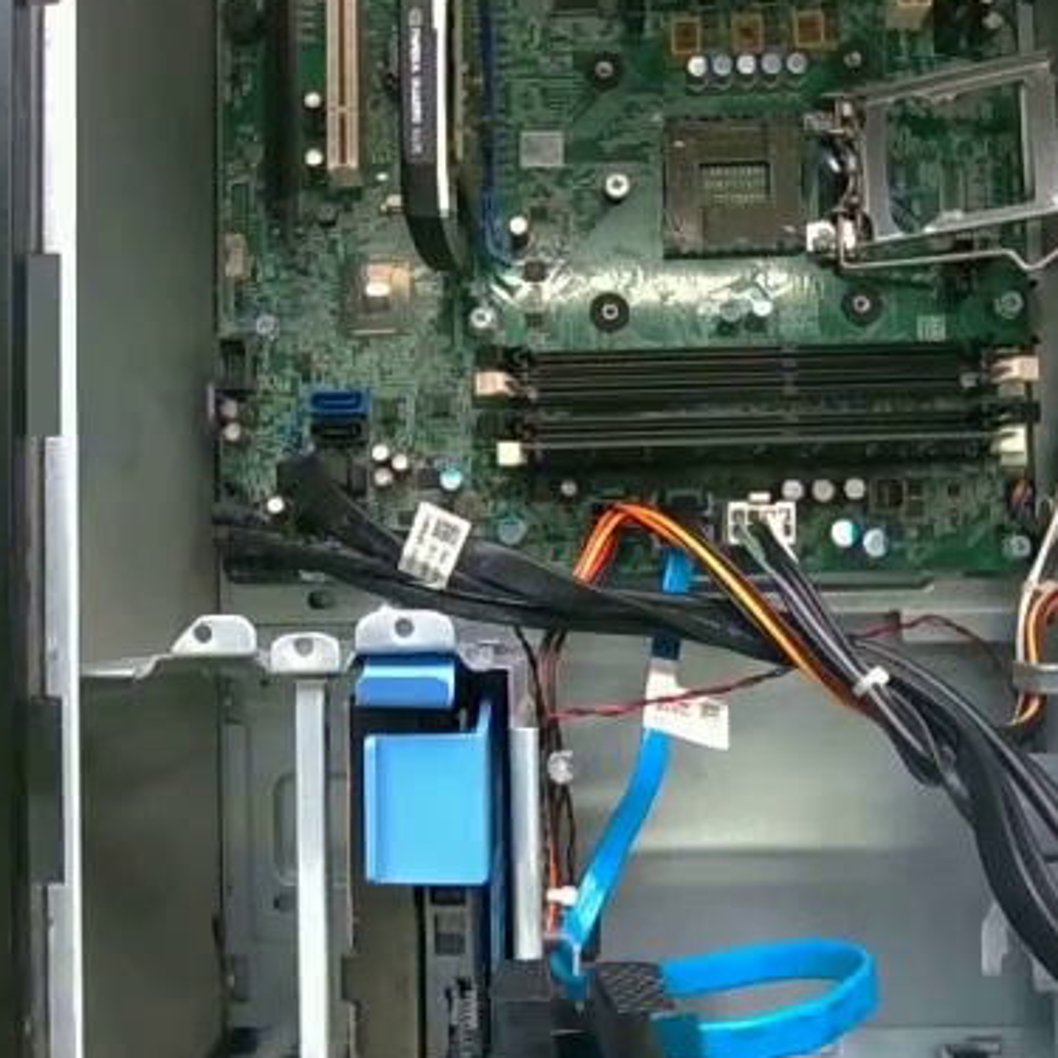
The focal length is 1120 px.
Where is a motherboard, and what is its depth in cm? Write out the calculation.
Location: (551, 272)
Edges: (222, 229), (1026, 236)
Apparent size = √((1026 - 222)² + (236 - 229)²) = 804 px
Actual size ≈ 23.7 cm
Depth = focal length · actual size / apparent size = 1120 · 23.7 / 804 = 33.0 cm
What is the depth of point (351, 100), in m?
0.332
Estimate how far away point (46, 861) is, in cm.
18.9
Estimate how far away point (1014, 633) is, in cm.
33.2
